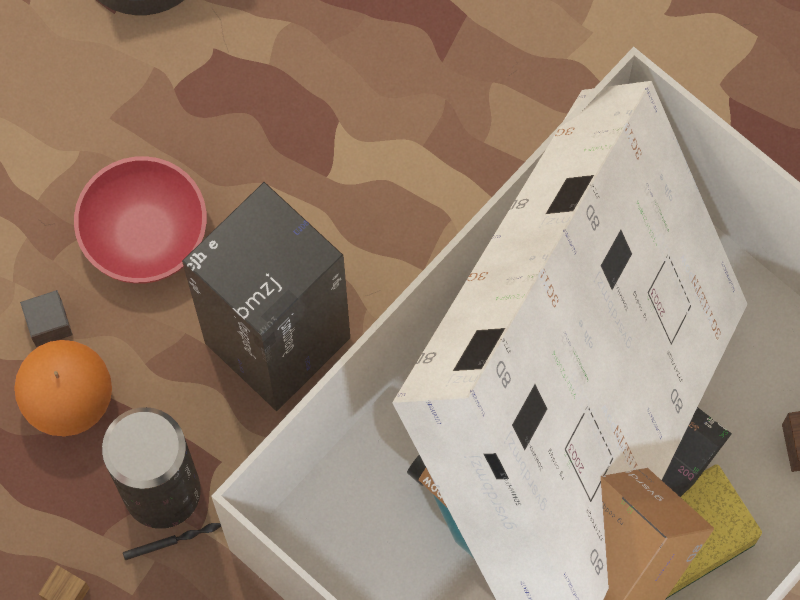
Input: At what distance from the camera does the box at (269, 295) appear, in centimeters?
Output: 166
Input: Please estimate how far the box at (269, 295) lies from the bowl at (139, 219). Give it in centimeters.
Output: 24
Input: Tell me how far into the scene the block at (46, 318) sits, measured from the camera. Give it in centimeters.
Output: 183
